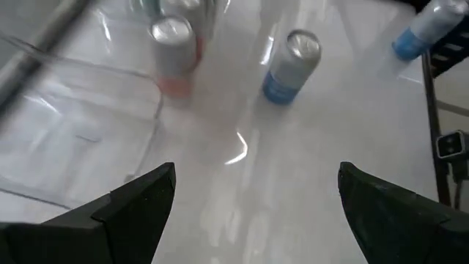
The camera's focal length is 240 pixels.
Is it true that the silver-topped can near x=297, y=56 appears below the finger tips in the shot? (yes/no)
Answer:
No.
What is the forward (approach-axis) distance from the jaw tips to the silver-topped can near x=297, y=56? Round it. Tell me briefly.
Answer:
Still 0.25 m.
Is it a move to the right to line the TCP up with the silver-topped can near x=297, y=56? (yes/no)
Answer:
Yes.
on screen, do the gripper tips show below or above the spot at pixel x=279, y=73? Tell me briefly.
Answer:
The gripper tips appear below the spot at pixel x=279, y=73 in the picture.
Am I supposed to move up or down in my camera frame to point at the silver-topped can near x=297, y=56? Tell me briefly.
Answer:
Camera frame says up.
